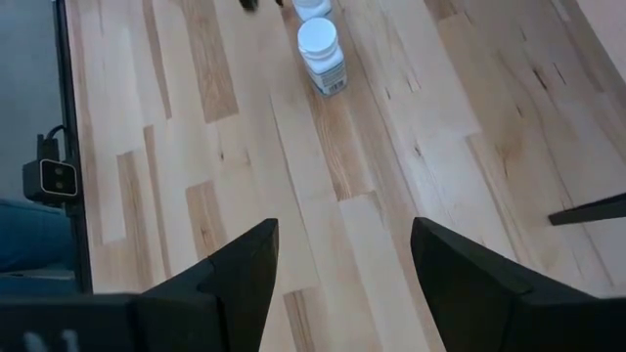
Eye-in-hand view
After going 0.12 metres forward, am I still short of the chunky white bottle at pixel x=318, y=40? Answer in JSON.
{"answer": true}
